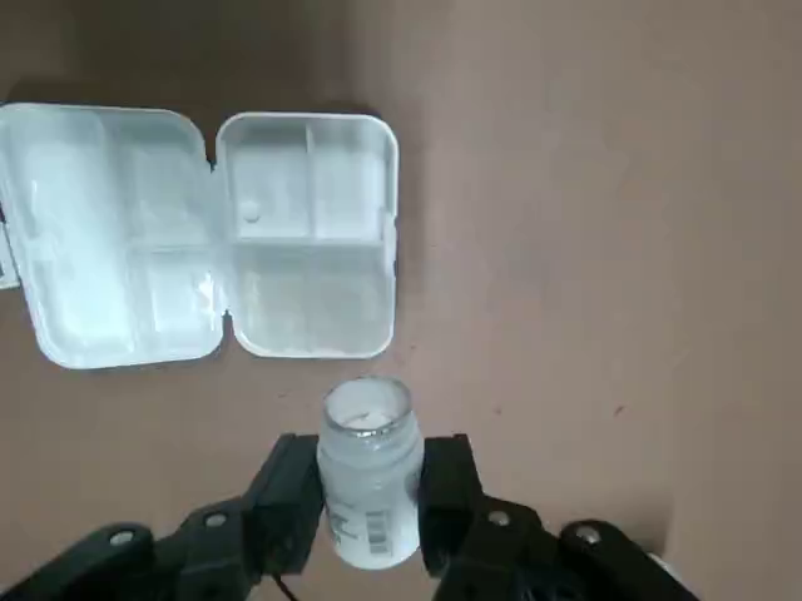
1. If the gripper picked up the bottle, would it bring it closer to the camera or farther from the camera to place it at the white medicine box located at (138, 243)?
farther
2. Horizontally in the photo, is the path from the white medicine box located at (138, 243) to the bottle to the right or to the left?
right
3. To head to the bottle, should the white medicine box located at (138, 243) move down or up in the image?
down
